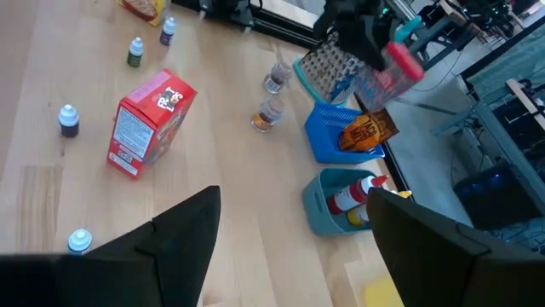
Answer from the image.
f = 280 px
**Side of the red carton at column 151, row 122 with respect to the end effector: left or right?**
left

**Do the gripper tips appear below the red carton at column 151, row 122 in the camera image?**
yes

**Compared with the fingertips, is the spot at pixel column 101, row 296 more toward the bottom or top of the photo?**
bottom

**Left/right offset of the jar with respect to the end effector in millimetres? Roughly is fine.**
right by 165

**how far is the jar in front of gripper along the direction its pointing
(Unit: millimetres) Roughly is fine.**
306

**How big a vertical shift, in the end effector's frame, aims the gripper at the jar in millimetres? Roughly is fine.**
up by 37

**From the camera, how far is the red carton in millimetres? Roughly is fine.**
257

